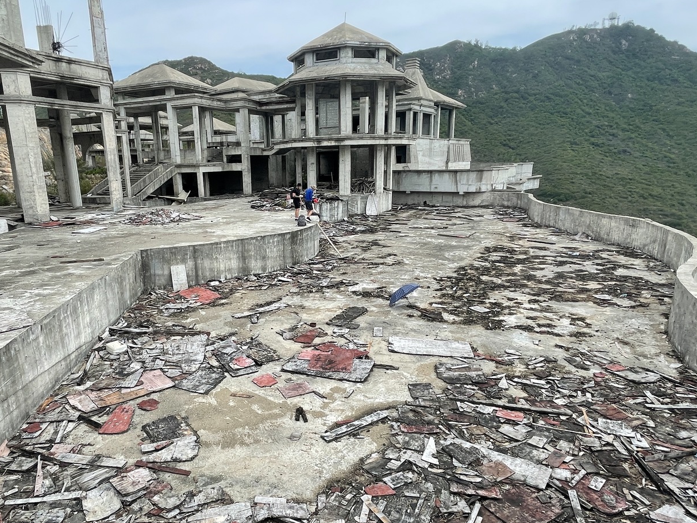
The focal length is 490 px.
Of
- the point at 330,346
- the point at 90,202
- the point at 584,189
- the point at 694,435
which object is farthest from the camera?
the point at 584,189

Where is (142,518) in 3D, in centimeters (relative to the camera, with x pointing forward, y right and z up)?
(481, -219, -271)

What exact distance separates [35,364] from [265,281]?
7672 millimetres

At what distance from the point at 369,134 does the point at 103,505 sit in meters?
24.6

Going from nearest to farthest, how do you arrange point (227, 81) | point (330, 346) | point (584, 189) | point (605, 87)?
point (330, 346), point (227, 81), point (584, 189), point (605, 87)

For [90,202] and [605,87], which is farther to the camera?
[605,87]

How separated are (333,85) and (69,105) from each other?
622 inches

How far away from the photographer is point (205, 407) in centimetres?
704

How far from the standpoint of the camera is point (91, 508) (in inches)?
193

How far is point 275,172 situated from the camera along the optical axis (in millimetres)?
34845

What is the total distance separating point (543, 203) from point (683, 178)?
41.5 meters

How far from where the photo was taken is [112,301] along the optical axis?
990 cm

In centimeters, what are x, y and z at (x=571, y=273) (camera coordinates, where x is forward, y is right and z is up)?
(1583, 664, -39)

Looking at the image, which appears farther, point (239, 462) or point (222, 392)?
point (222, 392)

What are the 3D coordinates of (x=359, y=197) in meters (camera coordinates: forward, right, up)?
(27.31, 0.42, 3.51)

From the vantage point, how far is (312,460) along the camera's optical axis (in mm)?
5922

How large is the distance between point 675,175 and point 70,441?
6633 centimetres

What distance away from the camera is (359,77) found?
2607 centimetres

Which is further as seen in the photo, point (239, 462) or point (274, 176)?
point (274, 176)

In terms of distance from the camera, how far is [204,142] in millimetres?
28792

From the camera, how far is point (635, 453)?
6480mm

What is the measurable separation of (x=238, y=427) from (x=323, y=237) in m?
14.0

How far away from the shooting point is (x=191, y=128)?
44.4 metres
